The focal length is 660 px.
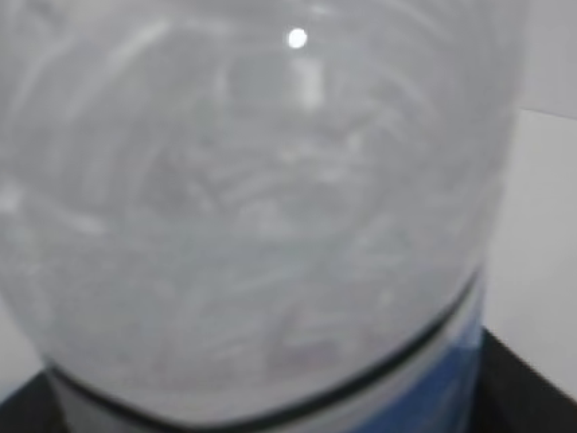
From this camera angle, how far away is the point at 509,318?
368mm

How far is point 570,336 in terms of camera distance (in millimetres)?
363

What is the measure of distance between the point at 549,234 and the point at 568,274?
3.4 centimetres

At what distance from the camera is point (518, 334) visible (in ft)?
1.182

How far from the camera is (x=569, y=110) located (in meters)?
0.516

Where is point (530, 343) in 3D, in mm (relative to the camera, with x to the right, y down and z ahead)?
(128, 67, 357)

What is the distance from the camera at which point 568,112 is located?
51.7 cm

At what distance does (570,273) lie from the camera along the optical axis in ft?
1.314

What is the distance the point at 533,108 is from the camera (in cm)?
52.0

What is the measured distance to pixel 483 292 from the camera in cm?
37.0

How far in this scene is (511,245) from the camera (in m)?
0.412

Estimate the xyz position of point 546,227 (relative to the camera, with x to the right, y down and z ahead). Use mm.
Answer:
(166, 7, 428)

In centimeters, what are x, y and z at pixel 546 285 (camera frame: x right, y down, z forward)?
(15.1, 4.0, 39.0)
